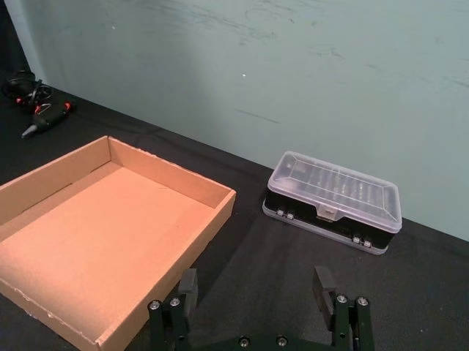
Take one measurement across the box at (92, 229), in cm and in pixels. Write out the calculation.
True size: about 20.8 cm
Endpoints: (28, 312), (151, 154)
Size in pixels = sqrt((151 - 28)^2 + (312 - 154)^2) = 200 px
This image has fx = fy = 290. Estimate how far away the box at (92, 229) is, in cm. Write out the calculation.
Depth = focal length * true size / size in pixels = 290 * 20.8 / 200 = 30.2 cm
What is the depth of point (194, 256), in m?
0.290
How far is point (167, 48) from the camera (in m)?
0.729
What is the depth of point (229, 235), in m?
0.334
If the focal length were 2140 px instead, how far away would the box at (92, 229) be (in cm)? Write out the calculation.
Depth = focal length * true size / size in pixels = 2140 * 20.8 / 200 = 222.6 cm
